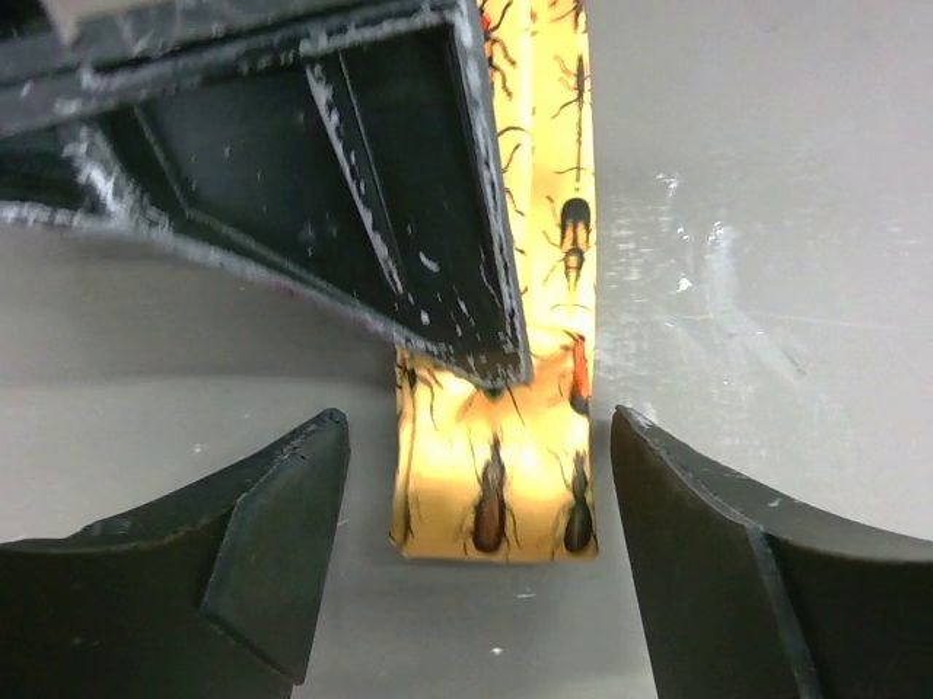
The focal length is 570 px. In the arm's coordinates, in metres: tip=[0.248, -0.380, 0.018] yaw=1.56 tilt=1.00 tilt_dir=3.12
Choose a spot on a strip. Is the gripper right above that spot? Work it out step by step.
Strip: pixel (493, 479)
Where the gripper would land: (477, 423)
Error right in the picture ≈ 0.004 m
Error up in the picture ≈ -0.012 m
Picture right, in the arm's axes = (cos(yaw), sin(yaw)) = (cos(1.56), sin(1.56)) = (0.011, 1.000)
Picture up, in the arm's axes = (-sin(yaw), cos(yaw)) = (-1.000, 0.011)
Move = error right × picture right + error up × picture up = 0.004 × (0.011, 1.000) + (-0.012) × (-1.000, 0.011) = (0.012, 0.004) m
Goal = tip + move = (0.248, -0.380) + (0.012, 0.004) = (0.260, -0.376) m
Length of the move = √(0.012² + 0.004²) = 0.013 m
Lined up (within 0.02 m)? 0.013 < 0.02, so yes
